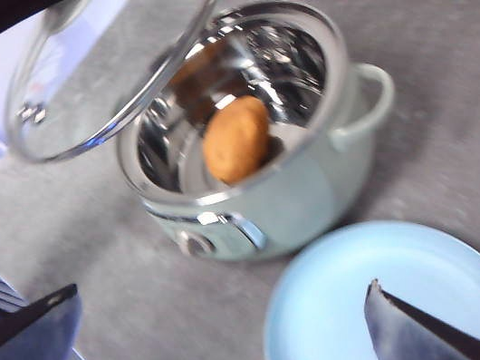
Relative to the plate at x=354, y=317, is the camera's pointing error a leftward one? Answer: yes
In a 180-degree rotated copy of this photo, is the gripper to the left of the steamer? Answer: no
